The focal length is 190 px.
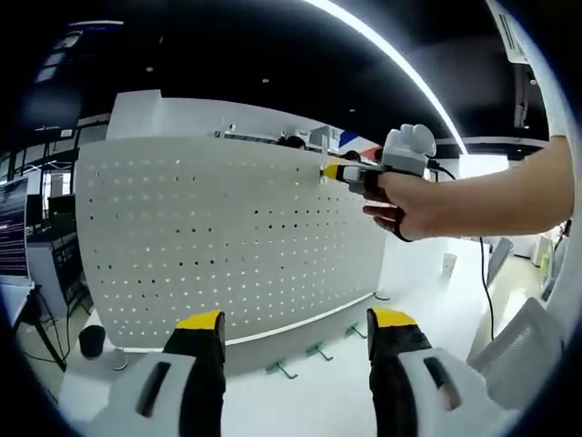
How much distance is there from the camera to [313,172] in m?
0.360

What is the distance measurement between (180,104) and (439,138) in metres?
5.569

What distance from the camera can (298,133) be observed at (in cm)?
266.6

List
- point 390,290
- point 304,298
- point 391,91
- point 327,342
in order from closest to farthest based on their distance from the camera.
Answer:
1. point 327,342
2. point 304,298
3. point 390,290
4. point 391,91

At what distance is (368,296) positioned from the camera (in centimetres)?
52.4

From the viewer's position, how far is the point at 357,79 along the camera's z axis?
2.112 m

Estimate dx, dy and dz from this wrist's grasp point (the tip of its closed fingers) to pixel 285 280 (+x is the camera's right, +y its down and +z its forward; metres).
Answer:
(-0.013, 0.063, 0.235)

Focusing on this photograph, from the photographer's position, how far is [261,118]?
271.9 centimetres

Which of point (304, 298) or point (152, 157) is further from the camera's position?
point (304, 298)

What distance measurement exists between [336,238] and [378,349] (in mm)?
352

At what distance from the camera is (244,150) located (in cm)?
28.6

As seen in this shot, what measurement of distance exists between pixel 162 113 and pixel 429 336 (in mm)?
3270

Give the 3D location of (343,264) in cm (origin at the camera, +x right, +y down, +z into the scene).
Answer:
(11.7, 10.0, 44.0)

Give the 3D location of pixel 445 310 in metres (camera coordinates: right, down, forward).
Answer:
(0.427, 0.251, 0.375)

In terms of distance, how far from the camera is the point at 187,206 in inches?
9.97

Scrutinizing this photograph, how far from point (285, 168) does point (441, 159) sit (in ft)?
19.321

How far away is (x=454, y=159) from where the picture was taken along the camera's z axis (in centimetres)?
373.3

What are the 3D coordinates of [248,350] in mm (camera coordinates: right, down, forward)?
(-86, 243, 298)

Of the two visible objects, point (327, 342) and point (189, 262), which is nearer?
point (189, 262)

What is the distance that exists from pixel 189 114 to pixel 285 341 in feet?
9.672

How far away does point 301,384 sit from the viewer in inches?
8.79

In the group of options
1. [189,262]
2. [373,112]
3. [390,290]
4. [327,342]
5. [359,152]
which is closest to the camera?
[189,262]

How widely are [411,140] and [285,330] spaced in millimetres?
419

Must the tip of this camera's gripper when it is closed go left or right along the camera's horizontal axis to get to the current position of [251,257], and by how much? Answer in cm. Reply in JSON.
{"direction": "left", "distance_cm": 7.0}

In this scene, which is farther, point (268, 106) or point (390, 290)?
point (268, 106)

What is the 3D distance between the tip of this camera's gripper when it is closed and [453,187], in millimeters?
207

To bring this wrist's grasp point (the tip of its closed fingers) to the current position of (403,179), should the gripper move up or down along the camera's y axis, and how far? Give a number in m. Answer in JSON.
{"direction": "up", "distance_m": 0.103}
